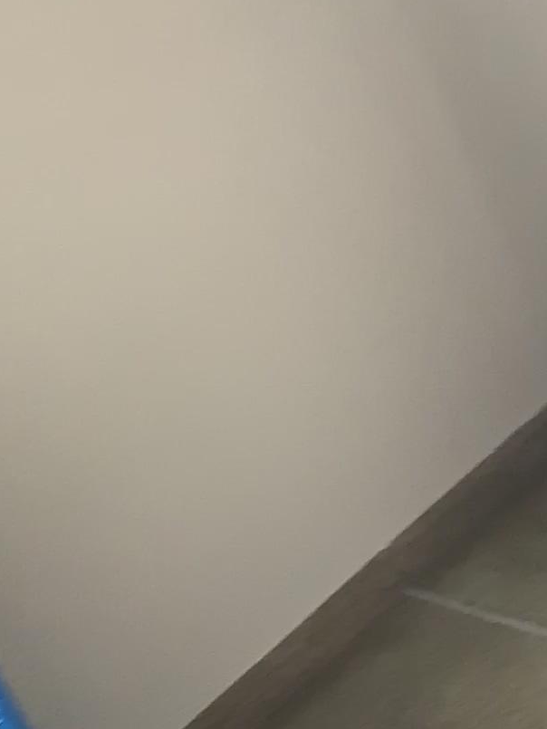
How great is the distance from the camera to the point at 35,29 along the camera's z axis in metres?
2.19

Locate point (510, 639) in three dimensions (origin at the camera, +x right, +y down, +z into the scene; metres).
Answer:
(0.38, 0.44, 2.37)

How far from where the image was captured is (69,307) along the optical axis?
2.26 metres

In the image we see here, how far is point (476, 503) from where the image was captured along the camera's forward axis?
8.99ft

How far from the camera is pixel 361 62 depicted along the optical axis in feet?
8.39

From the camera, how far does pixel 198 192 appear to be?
7.81 feet

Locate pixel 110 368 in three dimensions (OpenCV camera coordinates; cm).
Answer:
(-26, 1, 231)

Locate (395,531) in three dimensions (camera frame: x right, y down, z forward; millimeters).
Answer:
(221, 301, 2663)

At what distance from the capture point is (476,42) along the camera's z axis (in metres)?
2.66

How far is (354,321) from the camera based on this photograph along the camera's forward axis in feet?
8.49

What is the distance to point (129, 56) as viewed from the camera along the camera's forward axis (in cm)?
229

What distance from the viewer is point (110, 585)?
234 cm
